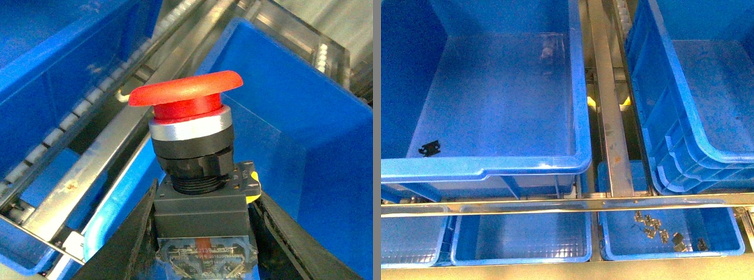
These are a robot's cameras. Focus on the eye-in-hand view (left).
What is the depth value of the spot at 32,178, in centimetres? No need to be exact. 33 centimetres
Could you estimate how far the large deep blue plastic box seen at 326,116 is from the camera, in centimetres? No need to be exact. 49 centimetres
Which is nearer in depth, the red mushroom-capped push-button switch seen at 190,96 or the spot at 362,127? the red mushroom-capped push-button switch seen at 190,96
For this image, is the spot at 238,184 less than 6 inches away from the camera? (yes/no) yes
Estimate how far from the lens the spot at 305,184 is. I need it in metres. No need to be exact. 0.51 metres
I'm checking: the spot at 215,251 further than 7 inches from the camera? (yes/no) no
